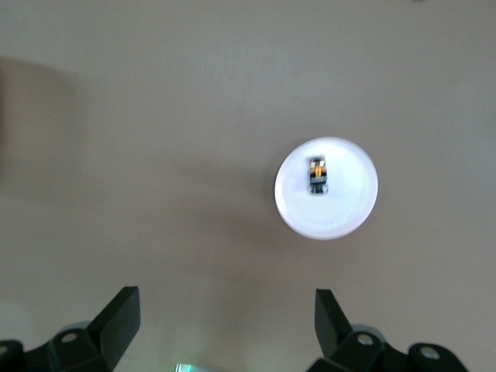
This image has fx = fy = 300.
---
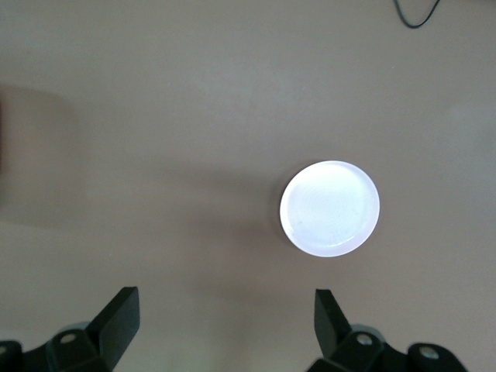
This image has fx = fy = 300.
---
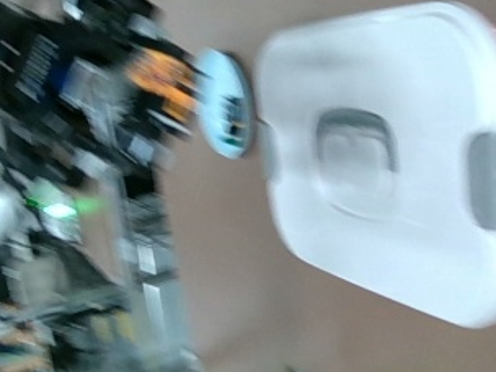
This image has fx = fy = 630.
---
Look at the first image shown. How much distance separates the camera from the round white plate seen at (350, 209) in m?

Looks like 0.565 meters.

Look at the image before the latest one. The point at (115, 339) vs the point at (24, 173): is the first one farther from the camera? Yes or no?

No.

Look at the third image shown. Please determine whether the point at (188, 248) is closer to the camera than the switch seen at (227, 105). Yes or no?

No.

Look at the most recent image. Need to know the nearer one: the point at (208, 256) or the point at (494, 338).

That would be the point at (494, 338).

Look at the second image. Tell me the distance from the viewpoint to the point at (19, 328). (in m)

Maybe 0.618 meters.

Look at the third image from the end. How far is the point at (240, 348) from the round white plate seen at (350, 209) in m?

0.377 meters

